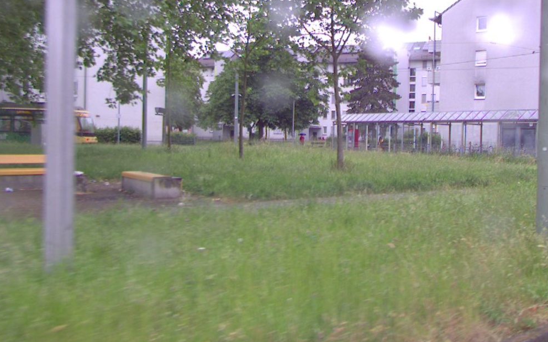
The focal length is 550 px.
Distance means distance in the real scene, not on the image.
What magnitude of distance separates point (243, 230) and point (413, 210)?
2.53 metres

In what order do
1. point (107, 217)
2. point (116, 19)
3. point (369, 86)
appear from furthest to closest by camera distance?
1. point (369, 86)
2. point (116, 19)
3. point (107, 217)

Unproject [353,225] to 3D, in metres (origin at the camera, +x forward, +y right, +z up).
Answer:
(7.41, 1.08, -0.71)

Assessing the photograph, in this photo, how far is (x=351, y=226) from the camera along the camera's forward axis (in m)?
7.21

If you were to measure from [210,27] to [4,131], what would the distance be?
31512 millimetres

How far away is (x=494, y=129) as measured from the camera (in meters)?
41.9

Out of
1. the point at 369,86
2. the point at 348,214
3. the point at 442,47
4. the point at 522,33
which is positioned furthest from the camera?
the point at 369,86

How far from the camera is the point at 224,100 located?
50.6 meters

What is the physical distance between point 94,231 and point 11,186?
322 inches

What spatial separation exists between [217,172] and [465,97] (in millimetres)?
32919

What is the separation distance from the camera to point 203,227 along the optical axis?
6.52 metres

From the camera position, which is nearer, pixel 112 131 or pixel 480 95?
pixel 480 95

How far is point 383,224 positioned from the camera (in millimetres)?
6516

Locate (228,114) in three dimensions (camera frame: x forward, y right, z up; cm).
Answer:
(4917, -395, 488)

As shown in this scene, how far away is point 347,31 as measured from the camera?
1626 centimetres

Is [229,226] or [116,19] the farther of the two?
[116,19]

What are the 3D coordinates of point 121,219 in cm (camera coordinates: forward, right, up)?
(623, -165, -50)

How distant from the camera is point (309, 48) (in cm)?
1842

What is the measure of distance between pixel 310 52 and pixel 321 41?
76cm

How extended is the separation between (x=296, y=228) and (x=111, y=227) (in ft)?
7.04

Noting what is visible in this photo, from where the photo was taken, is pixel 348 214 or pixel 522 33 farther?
pixel 522 33

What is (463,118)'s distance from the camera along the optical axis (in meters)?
35.8

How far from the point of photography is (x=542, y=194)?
21.3ft
